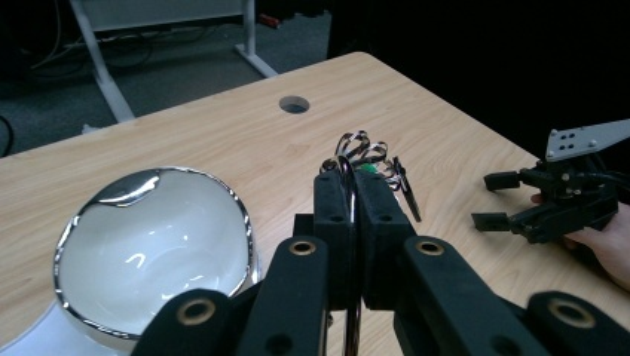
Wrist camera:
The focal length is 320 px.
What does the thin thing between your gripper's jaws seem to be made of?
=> It seems to be made of shiny metal.
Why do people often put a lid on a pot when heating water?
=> A lid traps heat, so the water boils sooner.
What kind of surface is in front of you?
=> A light wood-grain tabletop
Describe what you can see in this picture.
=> Black gripper jaws hold a thin shiny metal item over a table with a white silver-rimmed bowl and a cluster of shiny metal items, while a hand and another black gripper are at the right.
What's the depth of the white bowl @ (149, 245) in this frame, in centimeters?
=> The distance between the lens and the white bowl @ (149, 245) is 28.1 centimeters.
